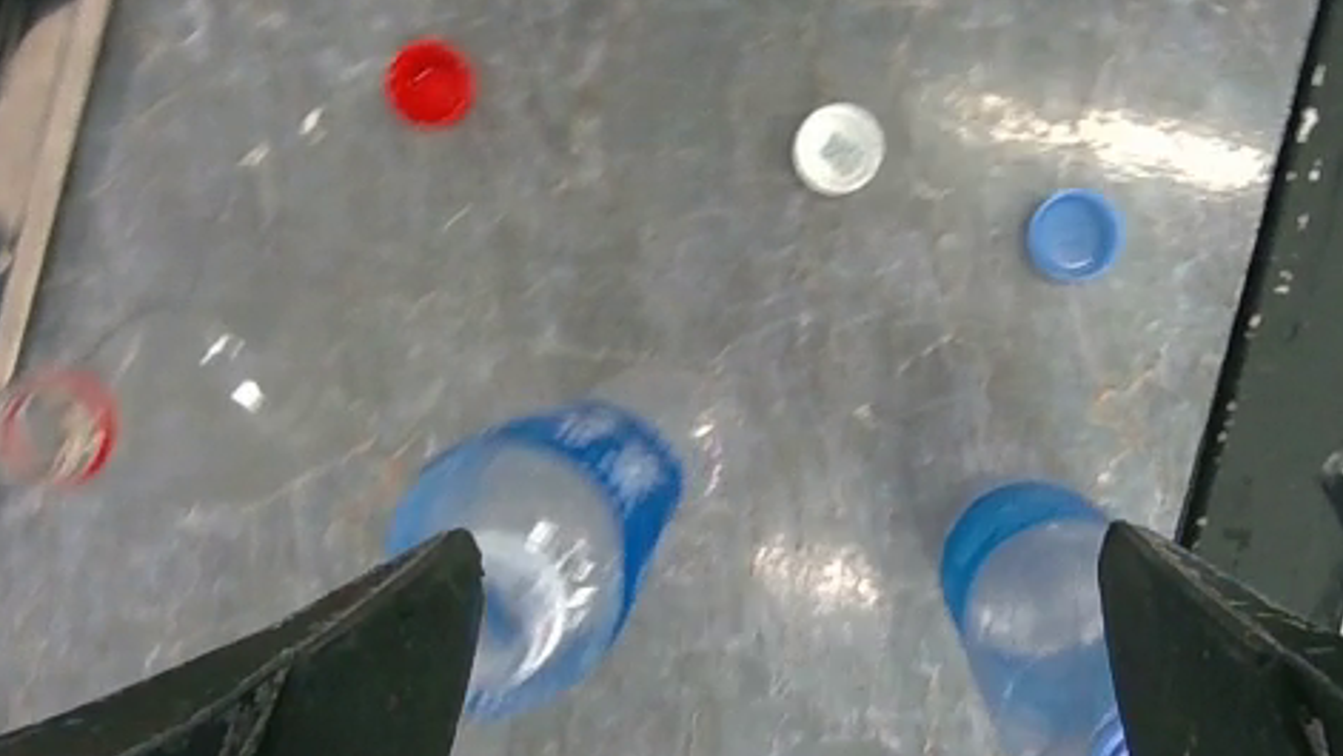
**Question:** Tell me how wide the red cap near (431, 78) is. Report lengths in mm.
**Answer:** 31 millimetres

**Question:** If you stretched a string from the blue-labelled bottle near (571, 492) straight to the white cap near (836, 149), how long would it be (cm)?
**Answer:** 20.5 centimetres

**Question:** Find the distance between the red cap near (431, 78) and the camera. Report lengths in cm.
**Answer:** 40.9 centimetres

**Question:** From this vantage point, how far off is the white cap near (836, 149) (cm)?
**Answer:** 40.7 centimetres

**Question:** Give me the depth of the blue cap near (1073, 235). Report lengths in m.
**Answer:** 0.407 metres

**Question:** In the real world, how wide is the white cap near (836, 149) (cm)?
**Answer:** 3.2 centimetres

